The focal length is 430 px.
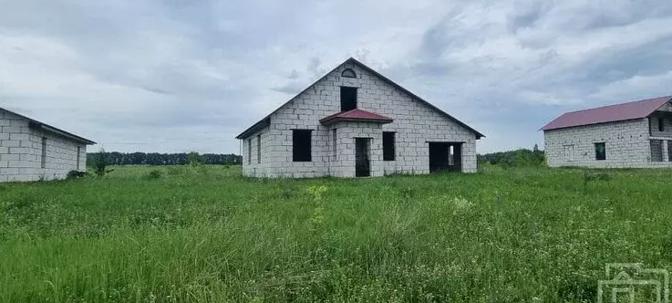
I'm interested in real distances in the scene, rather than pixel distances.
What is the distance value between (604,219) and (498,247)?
107 inches

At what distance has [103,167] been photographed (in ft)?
89.2

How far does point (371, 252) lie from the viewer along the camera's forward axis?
4.80 metres

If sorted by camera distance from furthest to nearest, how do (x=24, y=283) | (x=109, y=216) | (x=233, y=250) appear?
1. (x=109, y=216)
2. (x=233, y=250)
3. (x=24, y=283)

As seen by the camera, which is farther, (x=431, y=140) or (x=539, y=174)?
(x=431, y=140)

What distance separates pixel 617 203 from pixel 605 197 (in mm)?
968

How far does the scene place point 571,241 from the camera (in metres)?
5.14

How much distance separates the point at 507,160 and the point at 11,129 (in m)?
37.4

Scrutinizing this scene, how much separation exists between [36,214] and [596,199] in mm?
10724

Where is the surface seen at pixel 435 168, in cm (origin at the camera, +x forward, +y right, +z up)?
(2436, 578, -97)

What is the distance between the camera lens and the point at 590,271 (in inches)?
155

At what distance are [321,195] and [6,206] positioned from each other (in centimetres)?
604

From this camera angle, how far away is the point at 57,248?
15.7ft

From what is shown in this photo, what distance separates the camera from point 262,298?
3614 mm

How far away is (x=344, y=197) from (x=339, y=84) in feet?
36.1

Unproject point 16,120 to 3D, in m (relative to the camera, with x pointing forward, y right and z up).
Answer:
(16.60, -11.43, 1.11)

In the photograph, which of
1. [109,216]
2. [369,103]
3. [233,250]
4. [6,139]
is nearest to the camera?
[233,250]

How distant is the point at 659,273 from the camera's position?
12.4ft

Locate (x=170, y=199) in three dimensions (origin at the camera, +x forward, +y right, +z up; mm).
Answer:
(10204, -3741, -1087)

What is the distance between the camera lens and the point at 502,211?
731cm

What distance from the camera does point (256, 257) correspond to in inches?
175
